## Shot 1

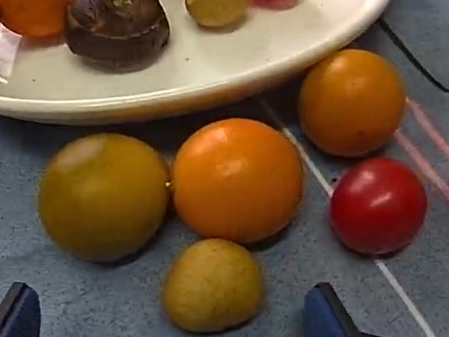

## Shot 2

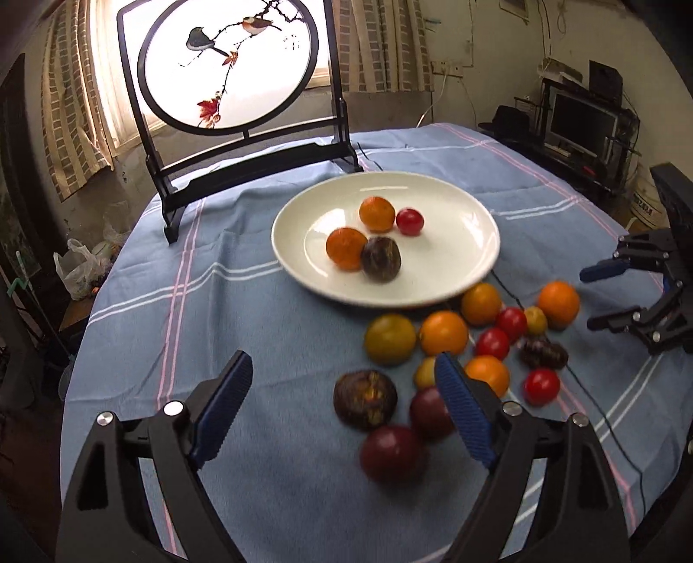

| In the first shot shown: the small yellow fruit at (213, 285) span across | 28 millimeters |
